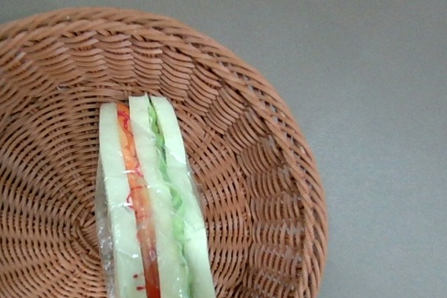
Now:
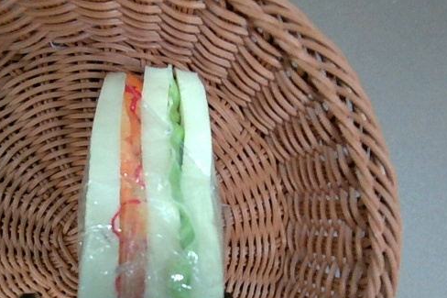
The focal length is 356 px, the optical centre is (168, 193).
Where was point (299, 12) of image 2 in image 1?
[226, 49]
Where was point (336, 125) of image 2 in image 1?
[264, 122]
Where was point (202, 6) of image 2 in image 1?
[160, 52]
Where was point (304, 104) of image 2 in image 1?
[242, 110]
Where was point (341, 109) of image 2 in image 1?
[265, 111]
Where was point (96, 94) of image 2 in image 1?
[94, 120]
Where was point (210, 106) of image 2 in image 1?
[178, 119]
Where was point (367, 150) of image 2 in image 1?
[290, 137]
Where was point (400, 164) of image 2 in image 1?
[334, 145]
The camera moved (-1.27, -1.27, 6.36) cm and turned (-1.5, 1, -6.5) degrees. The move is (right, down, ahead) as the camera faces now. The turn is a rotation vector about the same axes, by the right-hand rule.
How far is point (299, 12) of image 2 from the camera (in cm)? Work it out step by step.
In image 1: (226, 49)
Lens distortion: small
Without the rotation = (226, 49) rotated by (1.5, -1, 6.5) degrees = (237, 46)
Parallax in x = 237 - 299 = -62 px
Pixels from centre = 237 - 168 = 69 px
Depth = (focal length × move right - pixels from centre × move ahead) / parallax = (356 × (-1.27) - 69 × 6.36) / (-62) = (-452.12 - 438.84) / (-62) = -890.96 / (-62) = 14.4 cm
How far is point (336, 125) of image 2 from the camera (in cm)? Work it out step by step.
In image 1: (264, 122)
Lens distortion: small
Without the rotation = (264, 122) rotated by (1.5, -1, 6.5) degrees = (266, 124)
Parallax in x = 266 - 336 = -70 px
Pixels from centre = 266 - 168 = 98 px
Depth = (focal length × move right - pixels from centre × move ahead) / parallax = (356 × (-1.27) - 98 × 6.36) / (-70) = (-452.12 - 623.28) / (-70) = -1075.4 / (-70) = 15.4 cm
